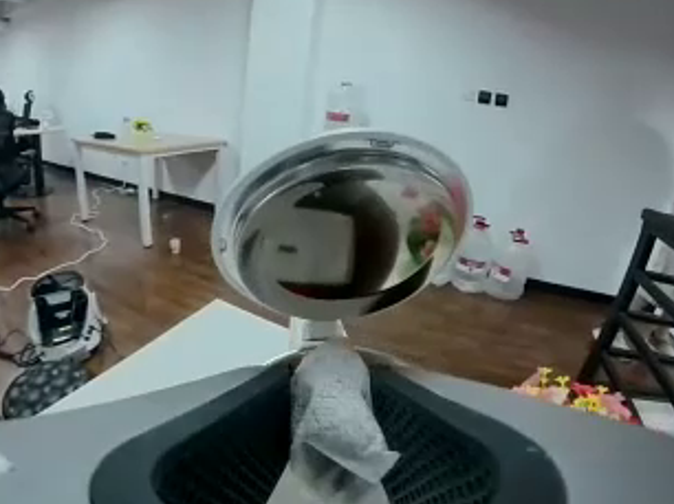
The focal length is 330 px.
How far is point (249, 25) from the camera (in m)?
2.587
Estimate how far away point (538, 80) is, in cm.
195.3
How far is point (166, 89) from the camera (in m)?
3.040
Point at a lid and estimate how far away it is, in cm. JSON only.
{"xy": [340, 227], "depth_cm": 15.1}
